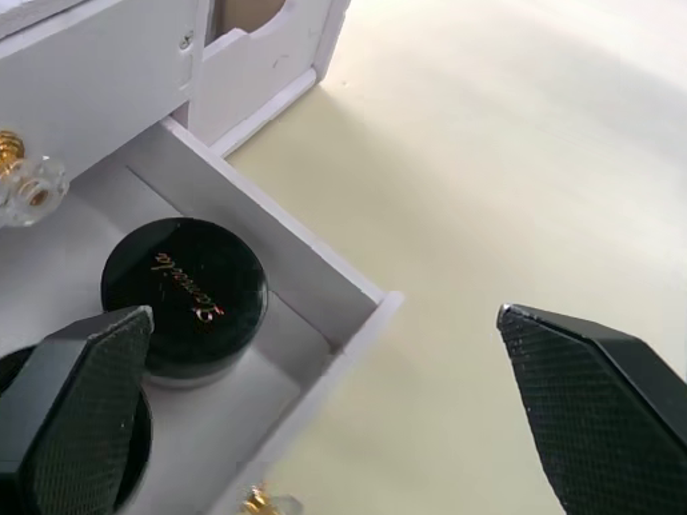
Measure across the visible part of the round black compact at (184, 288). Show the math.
True span: about 5.3 cm
Edges: (144, 226), (233, 365)
Span in pixels = sqrt((233 - 144)^2 + (365 - 226)^2) = 165 px
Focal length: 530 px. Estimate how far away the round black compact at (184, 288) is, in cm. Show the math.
Depth = focal length * true span / span in pixels = 530 * 5.3 / 165 = 17.0 cm
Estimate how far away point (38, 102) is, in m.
0.118
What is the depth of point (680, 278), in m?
0.269
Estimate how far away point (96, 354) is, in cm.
7.5
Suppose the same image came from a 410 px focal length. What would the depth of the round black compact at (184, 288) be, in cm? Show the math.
Depth = focal length * true span / span in pixels = 410 * 5.3 / 165 = 13.2 cm
